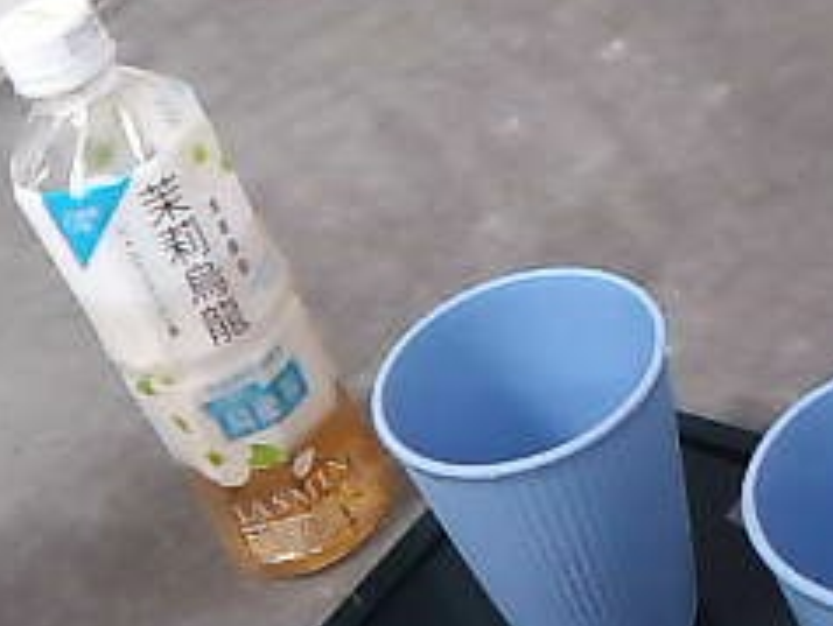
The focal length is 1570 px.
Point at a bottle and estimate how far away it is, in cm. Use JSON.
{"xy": [120, 173], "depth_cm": 45.3}
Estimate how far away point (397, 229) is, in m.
0.703
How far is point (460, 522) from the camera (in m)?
0.427
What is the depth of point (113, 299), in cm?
47.2
